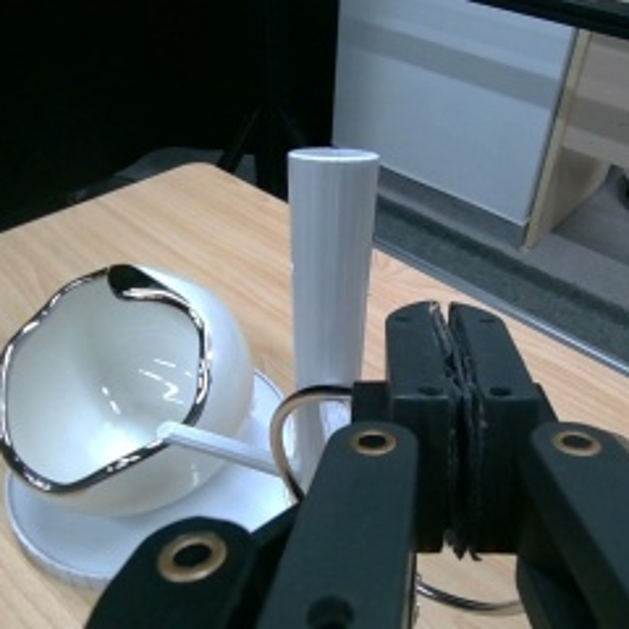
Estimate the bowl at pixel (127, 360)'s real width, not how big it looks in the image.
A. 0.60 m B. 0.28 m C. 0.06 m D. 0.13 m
D. 0.13 m

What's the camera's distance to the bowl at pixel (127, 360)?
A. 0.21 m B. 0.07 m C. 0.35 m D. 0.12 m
C. 0.35 m

